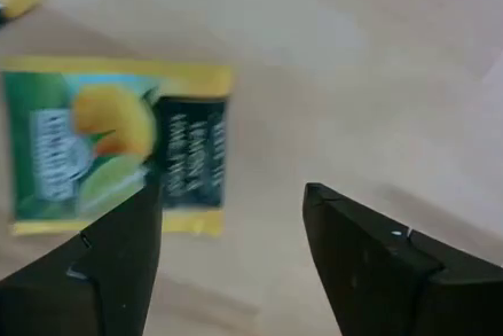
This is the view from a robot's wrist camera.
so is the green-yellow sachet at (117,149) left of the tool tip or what Yes
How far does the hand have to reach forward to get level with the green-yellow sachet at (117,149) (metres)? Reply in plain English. In the pointing direction, the distance still to close between the jaws and the green-yellow sachet at (117,149) is 0.025 metres.
